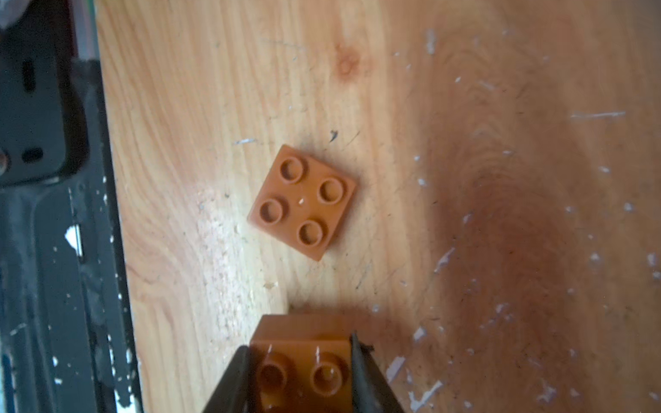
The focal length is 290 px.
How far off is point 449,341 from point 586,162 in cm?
8.7

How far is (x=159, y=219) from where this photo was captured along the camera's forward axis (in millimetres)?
123

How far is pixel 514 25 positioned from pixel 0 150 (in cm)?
23.4

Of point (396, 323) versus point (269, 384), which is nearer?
point (269, 384)

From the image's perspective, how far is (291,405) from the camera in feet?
0.274

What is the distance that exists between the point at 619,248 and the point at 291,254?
0.131m

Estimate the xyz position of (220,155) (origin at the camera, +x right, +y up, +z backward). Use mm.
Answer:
(-50, 21, -124)

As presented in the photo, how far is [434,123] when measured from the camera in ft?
0.414

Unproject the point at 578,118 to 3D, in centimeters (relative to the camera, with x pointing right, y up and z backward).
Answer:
(10.0, 3.4, -12.7)

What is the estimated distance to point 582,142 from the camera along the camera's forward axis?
0.127 meters

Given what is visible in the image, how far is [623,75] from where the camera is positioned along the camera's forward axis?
0.128m

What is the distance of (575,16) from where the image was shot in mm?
128

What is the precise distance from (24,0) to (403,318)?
8.39 inches

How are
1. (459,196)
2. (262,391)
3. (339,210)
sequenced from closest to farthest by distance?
(262,391), (339,210), (459,196)

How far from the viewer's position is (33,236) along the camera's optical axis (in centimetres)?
12.4

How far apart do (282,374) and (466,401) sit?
0.084 m

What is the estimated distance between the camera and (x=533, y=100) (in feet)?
0.418

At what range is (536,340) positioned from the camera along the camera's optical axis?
0.125 metres

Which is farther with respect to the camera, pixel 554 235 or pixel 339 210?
pixel 554 235

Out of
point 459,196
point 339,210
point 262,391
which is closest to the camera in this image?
point 262,391

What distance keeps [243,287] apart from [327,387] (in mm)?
57

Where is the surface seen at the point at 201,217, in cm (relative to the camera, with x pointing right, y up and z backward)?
(-5.8, -0.4, -12.4)

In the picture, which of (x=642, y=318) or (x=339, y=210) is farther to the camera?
(x=642, y=318)
